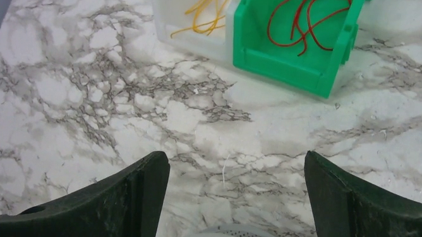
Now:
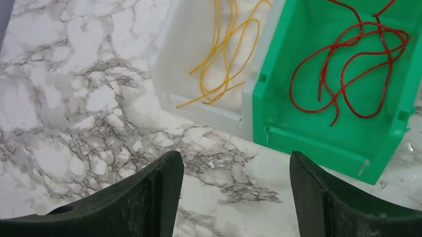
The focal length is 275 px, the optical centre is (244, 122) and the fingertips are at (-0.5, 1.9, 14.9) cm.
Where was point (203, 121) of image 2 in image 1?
[192, 50]
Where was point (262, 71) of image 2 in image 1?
out of view
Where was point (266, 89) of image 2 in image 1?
[245, 11]
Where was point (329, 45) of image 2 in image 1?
out of view
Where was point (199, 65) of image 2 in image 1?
[194, 8]
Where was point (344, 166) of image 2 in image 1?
[304, 81]
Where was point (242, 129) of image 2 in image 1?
[224, 52]
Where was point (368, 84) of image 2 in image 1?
[332, 26]
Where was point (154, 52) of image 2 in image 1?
out of view
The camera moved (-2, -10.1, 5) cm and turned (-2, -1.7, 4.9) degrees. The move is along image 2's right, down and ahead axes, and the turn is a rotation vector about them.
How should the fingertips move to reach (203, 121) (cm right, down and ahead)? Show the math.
Match in image 1: (192, 50)
Lens distortion: small
With the camera's turn undone = (192, 50) rotated by (2, 1.7, -4.9) degrees = (194, 44)
Disparity in y = 44 - 121 = -77 px
Pixels from centre = 44 - 122 = -78 px
Depth = (focal length * move down - pixels from centre * move ahead) / disparity = (275 * (-10.1) - (-78) * 5) / (-77) = (-2777.5 - (-390)) / (-77) = -2387.5 / (-77) = 31.0 cm
Right of the camera = (x - centre x) * depth / focal length = (203 - 244) * 31.0 / 275 = -4.6 cm
Down from the camera = (y - centre y) * depth / focal length = (121 - 122) * 31.0 / 275 = -0.1 cm
From the fingertips = (right, down, depth) - fingertips = (-4.6, -0.1, 31.0) - (-0.5, 1.9, 14.9) = (-4.1, -2.0, 16.1) cm
Would the fingertips close on that exact spot? no
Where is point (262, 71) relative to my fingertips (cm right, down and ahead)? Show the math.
Match in image 1: out of view, so can't triangulate
Depth by eye ≈ 23.9 cm
Right of the camera = (x - centre x) * depth / focal length = (262 - 244) * 23.9 / 275 = 1.6 cm
Down from the camera = (y - centre y) * depth / focal length = (71 - 122) * 23.9 / 275 = -4.4 cm
From the fingertips = (right, down, depth) - fingertips = (1.6, -4.4, 23.9) - (-0.5, 1.9, 14.9) = (2.1, -6.3, 9.0) cm
Would the fingertips close on that exact spot? no
